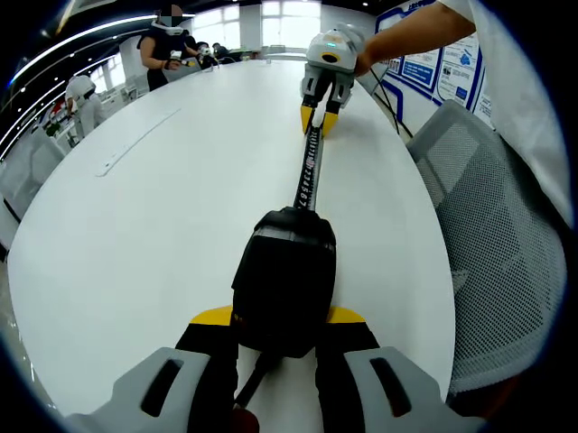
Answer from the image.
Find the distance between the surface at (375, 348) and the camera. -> 0.062 m.
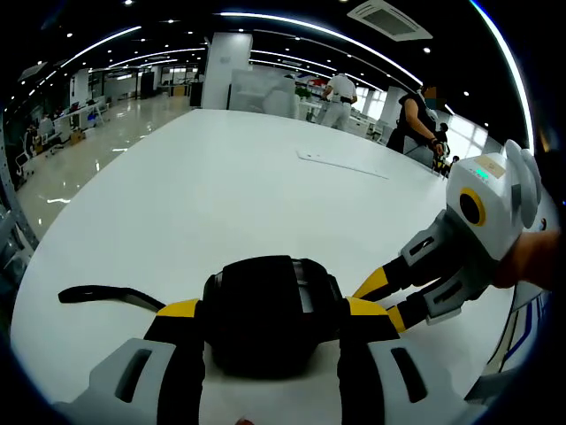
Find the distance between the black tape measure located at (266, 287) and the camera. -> 0.083 m.
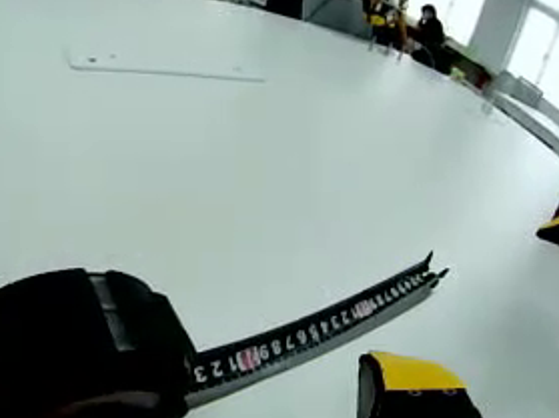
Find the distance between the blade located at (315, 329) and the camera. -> 0.250 m.
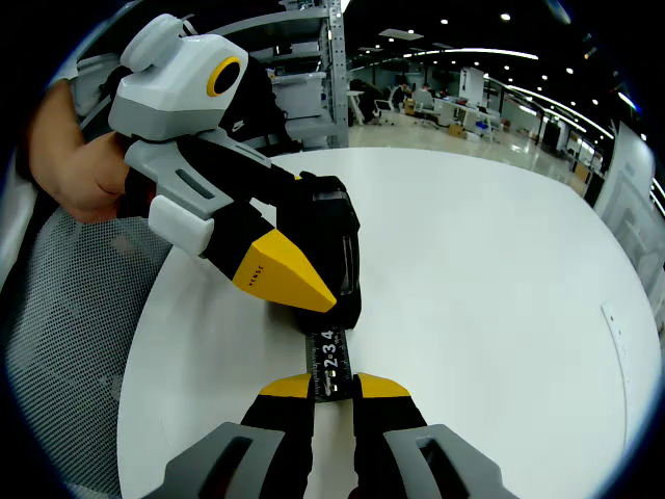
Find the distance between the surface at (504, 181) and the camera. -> 0.337 m.
